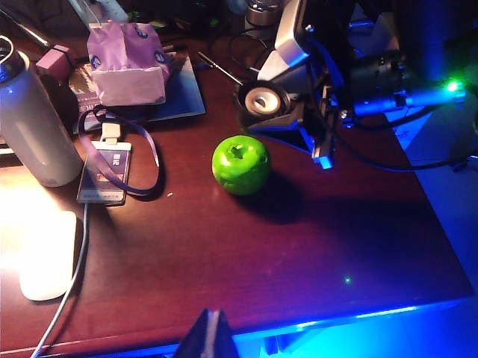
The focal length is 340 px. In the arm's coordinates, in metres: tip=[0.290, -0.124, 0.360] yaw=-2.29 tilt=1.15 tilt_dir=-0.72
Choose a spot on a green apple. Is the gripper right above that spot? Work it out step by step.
Green apple: at (240, 165)
Where the gripper would land: below the picture
Offset right in the picture ≈ 0.003 m
Offset up in the picture ≈ 0.250 m
Picture right, in the arm's axes = (cos(yaw), sin(yaw)) = (cos(-2.29), sin(-2.29)) = (-0.659, -0.752)
Picture up, in the arm's axes = (-sin(yaw), cos(yaw)) = (0.752, -0.659)
Move = offset right · picture right + offset up · picture up = 0.003 · (-0.659, -0.752) + 0.250 · (0.752, -0.659) = (0.186, -0.167) m
Target = tip + move = (0.290, -0.124) + (0.186, -0.167) = (0.476, -0.291) m
Distance to move = √(0.186² + (-0.167)²) = 0.250 m
Lined up (within 0.02 m)? 0.250 ≥ 0.02, so no
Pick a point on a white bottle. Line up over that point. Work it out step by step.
White bottle: at (33, 127)
Where the gripper would land: below the picture
Offset right in the picture ≈ -0.228 m
Offset up in the picture ≈ 0.245 m
Picture right, in the arm's axes = (cos(yaw), sin(yaw)) = (cos(-2.29), sin(-2.29)) = (-0.659, -0.752)
Picture up, in the arm's axes = (-sin(yaw), cos(yaw)) = (0.752, -0.659)
Move = offset right · picture right + offset up · picture up = -0.228 · (-0.659, -0.752) + 0.245 · (0.752, -0.659) = (0.334, 0.010) m
Target = tip + move = (0.290, -0.124) + (0.334, 0.010) = (0.624, -0.114) m
Distance to move = √(0.334² + 0.010²) = 0.334 m
Lined up already (within 0.02 m)? 0.334 ≥ 0.02, so no
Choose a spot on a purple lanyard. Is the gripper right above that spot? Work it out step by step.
Purple lanyard: at (105, 175)
Where the gripper would land: below the picture
Offset right in the picture ≈ -0.187 m
Offset up in the picture ≈ 0.263 m
Picture right, in the arm's axes = (cos(yaw), sin(yaw)) = (cos(-2.29), sin(-2.29)) = (-0.659, -0.752)
Picture up, in the arm's axes = (-sin(yaw), cos(yaw)) = (0.752, -0.659)
Move = offset right · picture right + offset up · picture up = -0.187 · (-0.659, -0.752) + 0.263 · (0.752, -0.659) = (0.321, -0.033) m
Target = tip + move = (0.290, -0.124) + (0.321, -0.033) = (0.611, -0.157) m
Distance to move = √(0.321² + (-0.033)²) = 0.323 m
Lined up (within 0.02 m)? 0.323 ≥ 0.02, so no
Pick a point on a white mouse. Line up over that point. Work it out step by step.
White mouse: at (45, 254)
Where the gripper would land: below the picture
Offset right in the picture ≈ -0.229 m
Offset up in the picture ≈ 0.143 m
Picture right, in the arm's axes = (cos(yaw), sin(yaw)) = (cos(-2.29), sin(-2.29)) = (-0.659, -0.752)
Picture up, in the arm's axes = (-sin(yaw), cos(yaw)) = (0.752, -0.659)
Move = offset right · picture right + offset up · picture up = -0.229 · (-0.659, -0.752) + 0.143 · (0.752, -0.659) = (0.258, 0.078) m
Target = tip + move = (0.290, -0.124) + (0.258, 0.078) = (0.548, -0.046) m
Distance to move = √(0.258² + 0.078²) = 0.270 m
Lined up already (within 0.02 m)? 0.270 ≥ 0.02, so no
